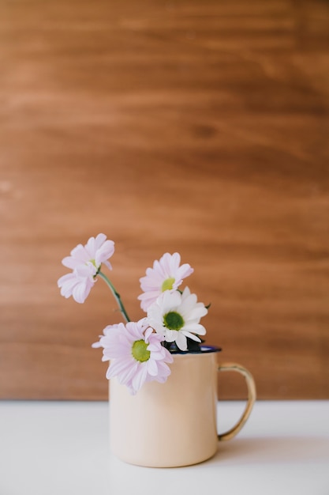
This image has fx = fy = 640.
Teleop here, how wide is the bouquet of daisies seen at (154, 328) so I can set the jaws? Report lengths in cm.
10.8 centimeters
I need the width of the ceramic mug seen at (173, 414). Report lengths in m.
0.068 meters
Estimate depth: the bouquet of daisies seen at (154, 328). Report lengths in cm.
46.3 centimeters
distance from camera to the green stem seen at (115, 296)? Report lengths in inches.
19.6 inches
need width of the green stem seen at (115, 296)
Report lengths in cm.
0.4 centimeters
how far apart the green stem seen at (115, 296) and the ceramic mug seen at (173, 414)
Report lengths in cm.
10.0 centimeters
